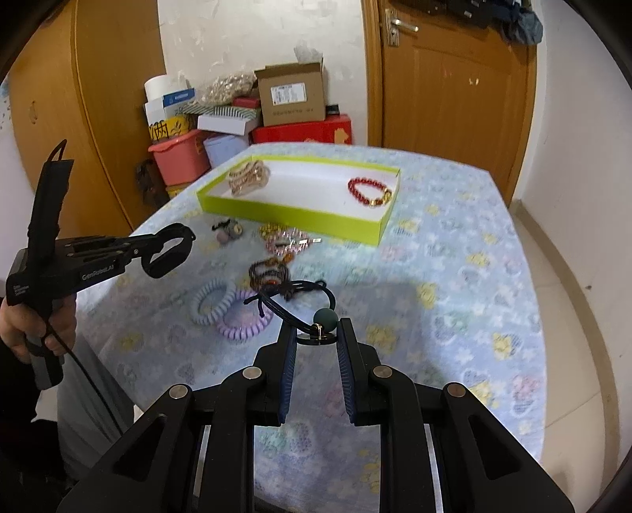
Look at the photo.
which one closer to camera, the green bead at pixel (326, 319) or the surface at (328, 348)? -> the green bead at pixel (326, 319)
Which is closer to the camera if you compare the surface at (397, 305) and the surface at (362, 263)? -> the surface at (397, 305)
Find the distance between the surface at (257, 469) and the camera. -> about 11.6 centimeters
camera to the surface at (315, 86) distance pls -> about 72.1 centimeters
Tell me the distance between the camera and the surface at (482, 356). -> about 15.6 centimeters
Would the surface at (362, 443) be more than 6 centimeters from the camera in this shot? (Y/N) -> Y
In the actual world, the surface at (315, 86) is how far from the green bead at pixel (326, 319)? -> about 90.6 centimeters
